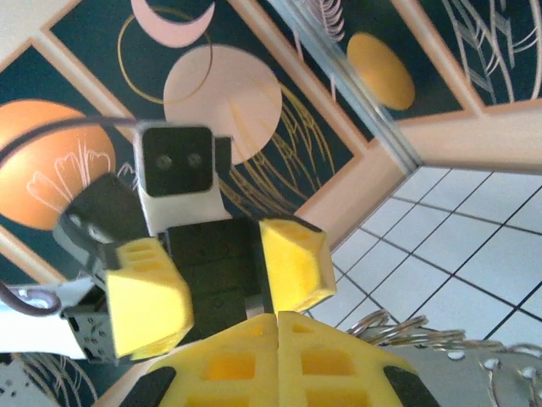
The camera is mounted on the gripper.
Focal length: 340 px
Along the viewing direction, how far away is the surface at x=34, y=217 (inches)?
27.1
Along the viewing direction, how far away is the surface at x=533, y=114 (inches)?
17.6
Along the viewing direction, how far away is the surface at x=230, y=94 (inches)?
28.4
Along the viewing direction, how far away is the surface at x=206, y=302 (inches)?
7.8
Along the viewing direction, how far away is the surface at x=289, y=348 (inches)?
2.8
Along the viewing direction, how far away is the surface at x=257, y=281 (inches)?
8.5
